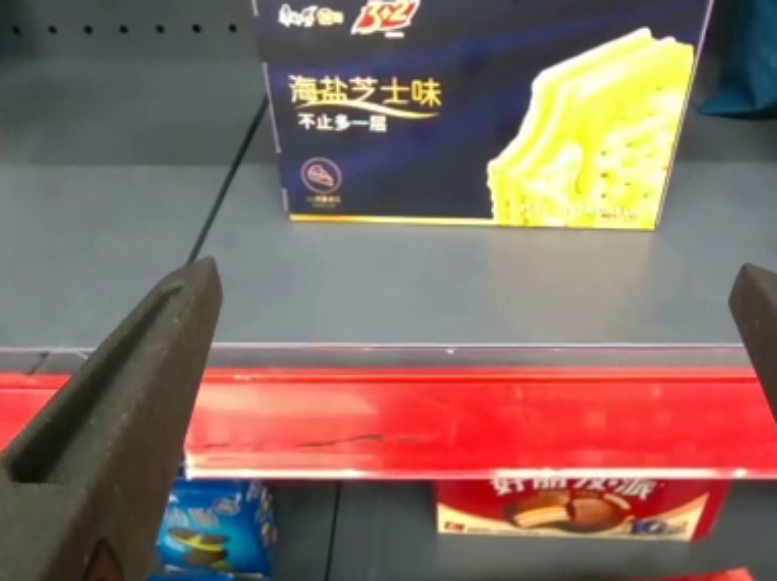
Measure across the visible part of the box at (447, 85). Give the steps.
Real size ≈ 18.1 cm
Edges: (268, 83), (688, 89)
Size in the image = √((688 − 268)² + (89 − 83)²) = 420 px
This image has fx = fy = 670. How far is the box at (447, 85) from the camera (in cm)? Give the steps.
Distance from the camera = focal length × real size ÷ size in the image = 670 × 18.1 ÷ 420 = 28.9 cm
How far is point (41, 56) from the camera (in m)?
0.47
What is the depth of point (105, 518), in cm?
7.7
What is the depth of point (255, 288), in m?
0.27
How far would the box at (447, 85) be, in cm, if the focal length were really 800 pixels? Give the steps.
Distance from the camera = focal length × real size ÷ size in the image = 800 × 18.1 ÷ 420 = 34.5 cm
